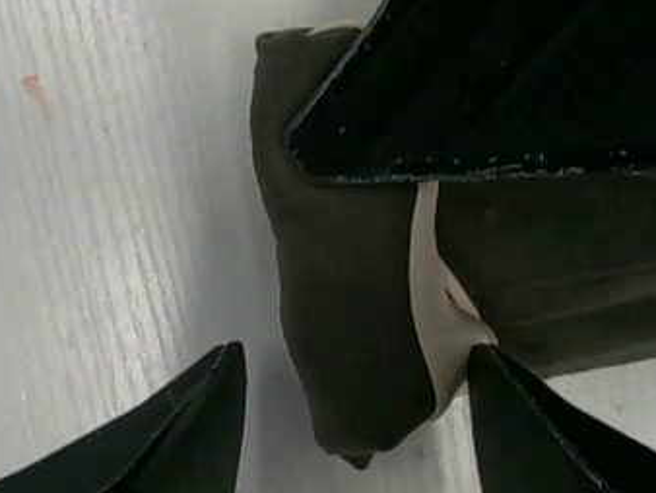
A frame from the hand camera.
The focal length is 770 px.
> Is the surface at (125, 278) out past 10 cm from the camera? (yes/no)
yes
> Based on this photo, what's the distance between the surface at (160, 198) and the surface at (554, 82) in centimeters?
9.5 cm
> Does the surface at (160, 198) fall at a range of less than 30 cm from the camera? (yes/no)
yes
